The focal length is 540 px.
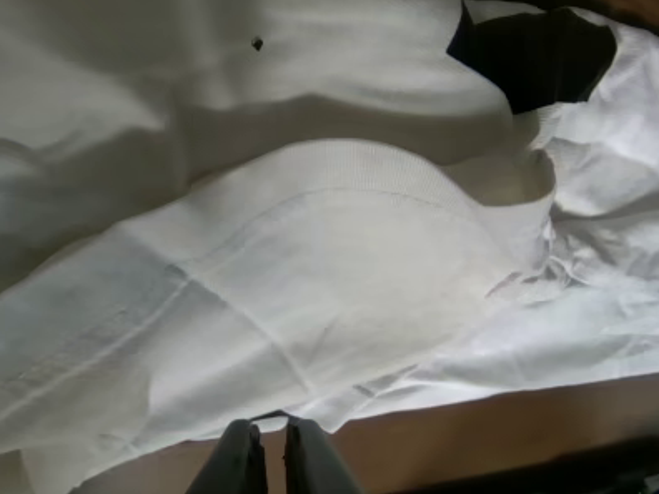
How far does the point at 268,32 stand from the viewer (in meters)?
0.113

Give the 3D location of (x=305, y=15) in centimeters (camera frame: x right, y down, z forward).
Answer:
(-0.5, -4.8, 11.3)

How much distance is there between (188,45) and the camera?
11.0 cm

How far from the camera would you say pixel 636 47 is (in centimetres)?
15.6

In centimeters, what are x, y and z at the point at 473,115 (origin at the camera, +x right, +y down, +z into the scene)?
(3.7, -3.4, 14.7)

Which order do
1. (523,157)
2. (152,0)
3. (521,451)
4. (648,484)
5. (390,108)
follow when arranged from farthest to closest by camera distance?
(648,484), (521,451), (523,157), (390,108), (152,0)

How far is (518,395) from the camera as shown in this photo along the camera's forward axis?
1.096ft

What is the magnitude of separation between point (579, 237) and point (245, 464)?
0.536ft

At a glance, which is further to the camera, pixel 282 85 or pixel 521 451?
pixel 521 451

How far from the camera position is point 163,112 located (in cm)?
11.4

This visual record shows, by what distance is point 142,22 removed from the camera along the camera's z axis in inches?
4.12

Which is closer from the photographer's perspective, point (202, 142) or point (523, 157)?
point (202, 142)

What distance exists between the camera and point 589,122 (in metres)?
0.168

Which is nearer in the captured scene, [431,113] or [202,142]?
[202,142]

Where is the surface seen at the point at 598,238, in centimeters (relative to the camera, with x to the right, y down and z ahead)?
(9.5, -0.3, 20.3)

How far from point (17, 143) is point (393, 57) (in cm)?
8.4

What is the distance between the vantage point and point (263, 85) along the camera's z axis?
0.389 ft

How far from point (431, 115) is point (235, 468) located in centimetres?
10.2

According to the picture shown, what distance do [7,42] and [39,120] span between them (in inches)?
0.61

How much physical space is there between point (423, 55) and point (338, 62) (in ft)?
0.067

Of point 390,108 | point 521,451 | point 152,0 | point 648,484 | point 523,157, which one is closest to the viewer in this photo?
point 152,0

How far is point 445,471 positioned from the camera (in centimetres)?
38.5

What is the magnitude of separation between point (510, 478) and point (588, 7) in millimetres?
396
